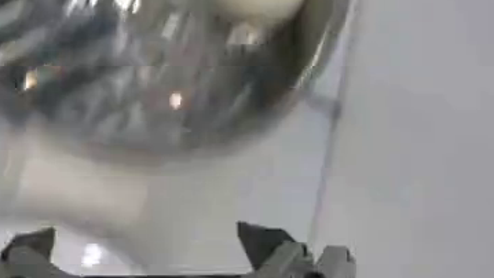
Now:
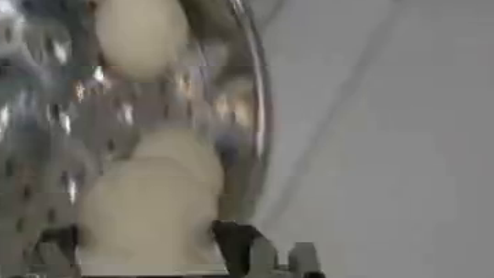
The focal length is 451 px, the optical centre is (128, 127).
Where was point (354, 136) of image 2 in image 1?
out of view
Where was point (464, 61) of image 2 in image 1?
out of view
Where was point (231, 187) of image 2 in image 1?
out of view
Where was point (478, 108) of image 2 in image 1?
out of view
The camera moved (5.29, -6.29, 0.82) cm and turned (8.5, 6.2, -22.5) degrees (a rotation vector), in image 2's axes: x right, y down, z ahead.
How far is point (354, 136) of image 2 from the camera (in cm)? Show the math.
In image 1: out of view, so can't triangulate
Depth ≈ 60.8 cm
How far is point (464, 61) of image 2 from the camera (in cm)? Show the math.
In image 1: out of view, so can't triangulate
Depth ≈ 54.7 cm
